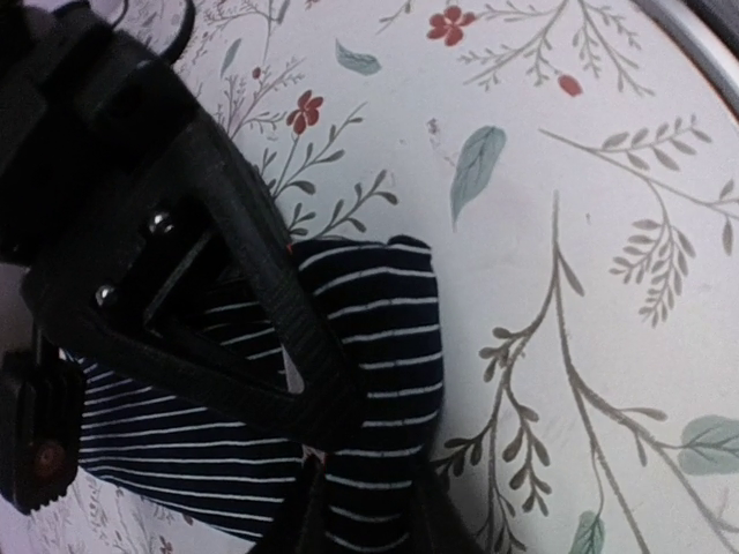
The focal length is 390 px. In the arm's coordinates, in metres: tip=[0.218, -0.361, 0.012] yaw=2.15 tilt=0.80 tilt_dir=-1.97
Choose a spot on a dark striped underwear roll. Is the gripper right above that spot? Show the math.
Dark striped underwear roll: pixel (168, 449)
Going straight down, the gripper lands at: (367, 470)
Error right in the image ≈ -0.100 m
Error up in the image ≈ -0.014 m (measured in the arm's xy plane; from this camera angle, the point appears above the landing spot)
Image right, in the arm's axes = (cos(yaw), sin(yaw)) = (cos(2.15), sin(2.15)) = (-0.547, 0.837)
Image up, in the arm's axes = (-sin(yaw), cos(yaw)) = (-0.837, -0.547)
Move = error right × image right + error up × image up = -0.100 × (-0.547, 0.837) + (-0.014) × (-0.837, -0.547) = (0.066, -0.076) m
Goal = tip + move = (0.218, -0.361) + (0.066, -0.076) = (0.284, -0.437) m
Distance to move = √(0.066² + (-0.076)²) = 0.101 m
Lined up (within 0.02 m)? 0.101 ≥ 0.02, so no
